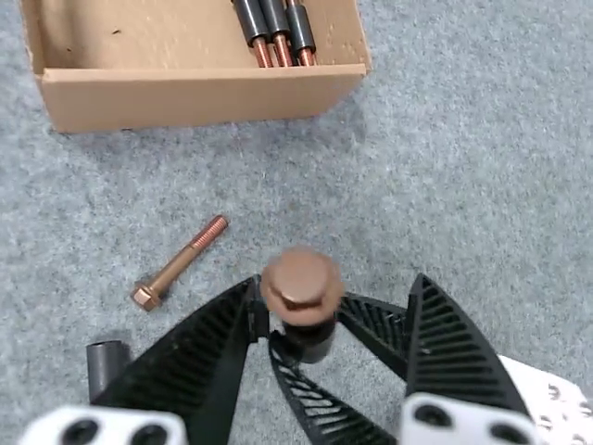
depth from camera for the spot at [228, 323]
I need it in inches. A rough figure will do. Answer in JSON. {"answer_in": 4}
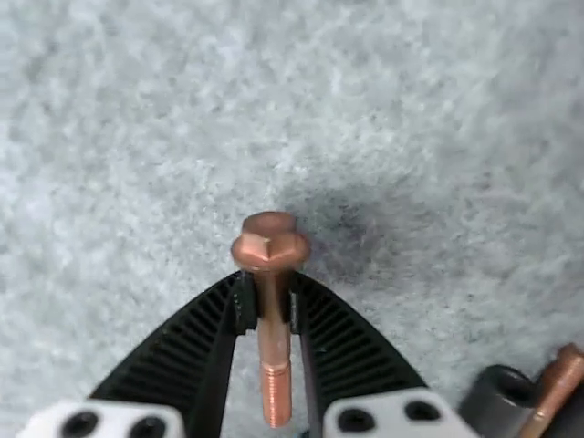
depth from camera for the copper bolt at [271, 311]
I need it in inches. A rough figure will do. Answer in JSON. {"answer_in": 5}
